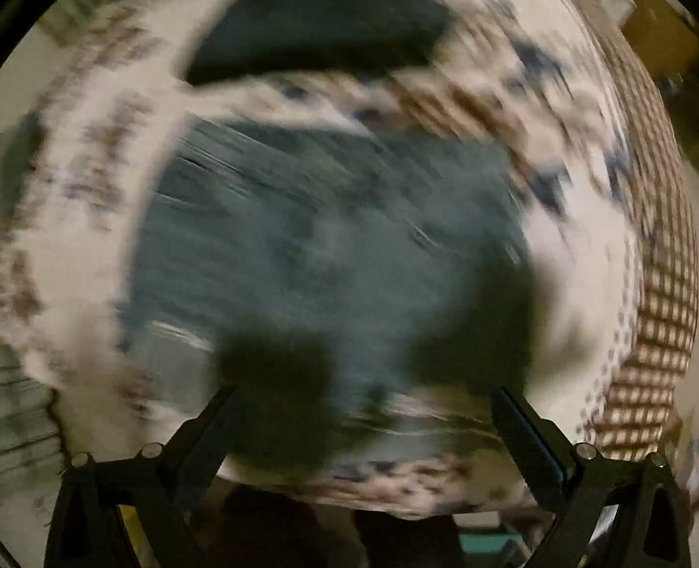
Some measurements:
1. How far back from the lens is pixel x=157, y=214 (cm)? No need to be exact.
approx. 35 cm
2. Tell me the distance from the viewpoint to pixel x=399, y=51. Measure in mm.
approx. 292 mm
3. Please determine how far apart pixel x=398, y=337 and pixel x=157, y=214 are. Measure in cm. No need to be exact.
approx. 36 cm
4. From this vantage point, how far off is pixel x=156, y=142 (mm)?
approx. 367 mm
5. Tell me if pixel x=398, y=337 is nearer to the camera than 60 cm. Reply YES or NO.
YES
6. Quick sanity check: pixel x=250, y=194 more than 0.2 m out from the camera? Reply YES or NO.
YES
